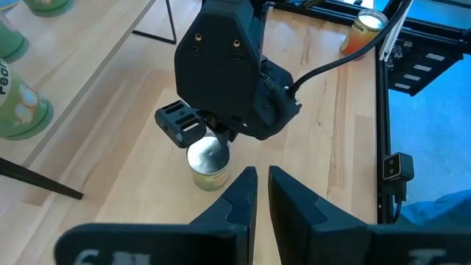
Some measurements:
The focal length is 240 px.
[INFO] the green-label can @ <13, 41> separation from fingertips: 43.3 centimetres
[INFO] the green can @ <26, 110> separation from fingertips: 30.9 centimetres
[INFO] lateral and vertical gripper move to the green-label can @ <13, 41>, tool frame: 33.4 centimetres to the left; 6.6 centimetres up
